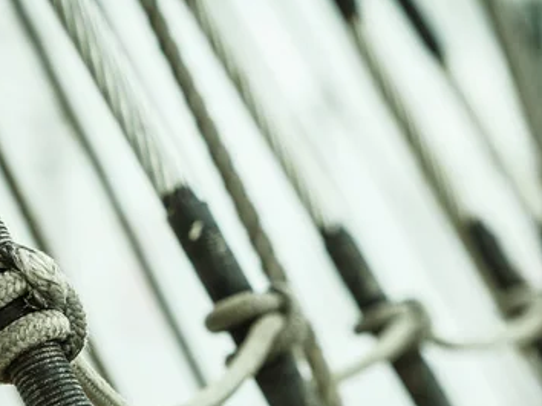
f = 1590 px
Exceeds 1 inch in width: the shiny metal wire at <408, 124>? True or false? false
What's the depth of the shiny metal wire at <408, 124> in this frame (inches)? approximately 45.0 inches
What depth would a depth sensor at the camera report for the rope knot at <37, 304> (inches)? approximately 28.5 inches
